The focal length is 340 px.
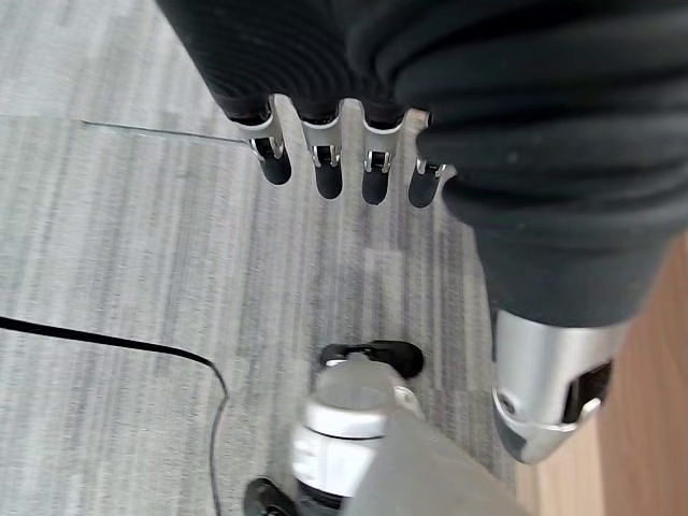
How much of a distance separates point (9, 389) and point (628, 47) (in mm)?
779

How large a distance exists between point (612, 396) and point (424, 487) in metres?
0.543

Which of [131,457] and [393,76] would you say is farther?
[131,457]

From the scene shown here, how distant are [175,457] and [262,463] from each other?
0.136 m

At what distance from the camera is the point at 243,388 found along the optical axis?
56.9 cm

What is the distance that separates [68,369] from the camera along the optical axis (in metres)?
0.545

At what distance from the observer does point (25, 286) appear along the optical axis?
56.3 cm

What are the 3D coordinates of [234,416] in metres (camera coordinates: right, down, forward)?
(-0.192, 0.231, 0.558)

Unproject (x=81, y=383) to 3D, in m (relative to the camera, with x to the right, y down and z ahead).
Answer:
(-0.434, 0.171, 0.543)

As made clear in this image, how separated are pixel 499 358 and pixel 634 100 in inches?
2.20

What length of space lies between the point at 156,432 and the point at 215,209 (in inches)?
15.37

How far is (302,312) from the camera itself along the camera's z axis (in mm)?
609

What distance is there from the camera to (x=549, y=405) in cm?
7.3

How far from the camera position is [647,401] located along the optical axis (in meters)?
0.565

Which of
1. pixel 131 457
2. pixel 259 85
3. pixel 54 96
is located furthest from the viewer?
pixel 54 96

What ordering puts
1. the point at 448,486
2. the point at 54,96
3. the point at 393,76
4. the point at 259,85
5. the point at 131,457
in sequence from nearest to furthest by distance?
the point at 393,76 → the point at 259,85 → the point at 448,486 → the point at 131,457 → the point at 54,96

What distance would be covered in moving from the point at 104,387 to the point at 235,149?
47.4 centimetres

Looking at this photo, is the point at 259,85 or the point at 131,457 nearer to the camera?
the point at 259,85

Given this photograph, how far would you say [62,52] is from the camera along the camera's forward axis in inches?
26.08

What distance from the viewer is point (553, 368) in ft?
0.222

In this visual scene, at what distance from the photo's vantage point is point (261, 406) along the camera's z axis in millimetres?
566

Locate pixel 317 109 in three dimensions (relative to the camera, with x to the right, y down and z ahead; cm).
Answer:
(-1.3, -6.2, 12.6)

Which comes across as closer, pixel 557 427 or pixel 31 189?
pixel 557 427
